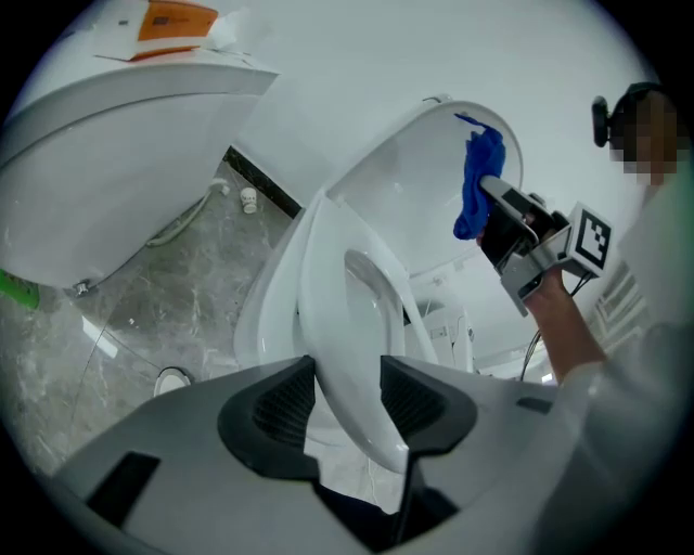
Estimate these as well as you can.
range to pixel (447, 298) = 109.2 cm
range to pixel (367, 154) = 25.2 cm
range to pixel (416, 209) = 32.8 cm
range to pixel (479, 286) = 95.8 cm
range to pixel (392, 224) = 36.3 cm
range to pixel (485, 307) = 111.3 cm
